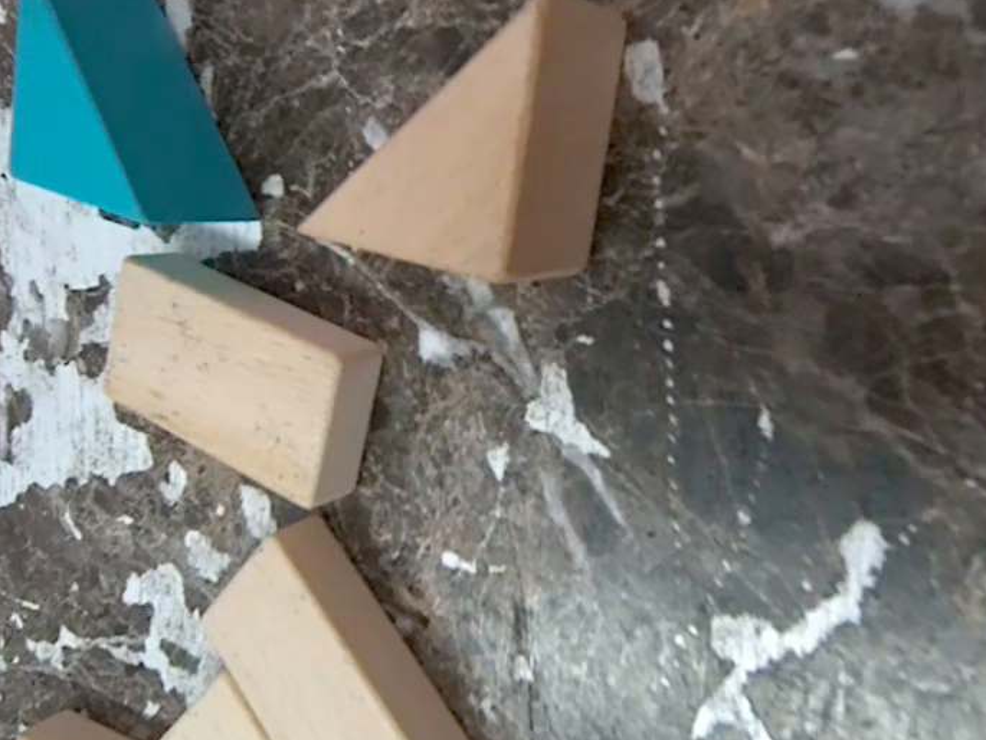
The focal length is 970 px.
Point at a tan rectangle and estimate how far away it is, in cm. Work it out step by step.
Pixel: (233, 369)
Endpoints: (204, 450), (273, 298)
Size in the image = sqrt((273 - 204)**2 + (450 - 298)**2) = 167 px
Real size ~ 3.2 cm
Distance = focal length * real size / size in the image = 970 * 3.2 / 167 = 18.6 cm
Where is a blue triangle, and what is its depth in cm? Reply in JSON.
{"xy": [118, 141], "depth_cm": 18.0}
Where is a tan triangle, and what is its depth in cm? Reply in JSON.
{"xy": [482, 189], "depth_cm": 14.2}
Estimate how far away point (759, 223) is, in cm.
15.3
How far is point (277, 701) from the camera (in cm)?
18.9
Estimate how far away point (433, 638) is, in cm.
18.9
